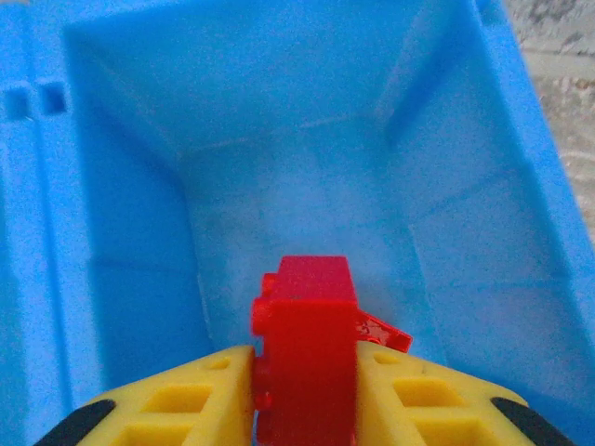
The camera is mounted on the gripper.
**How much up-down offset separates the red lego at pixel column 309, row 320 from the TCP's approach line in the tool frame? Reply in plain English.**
The TCP, moving up or down in the tool frame to center on the red lego at pixel column 309, row 320, needs to go 0.8 in up.

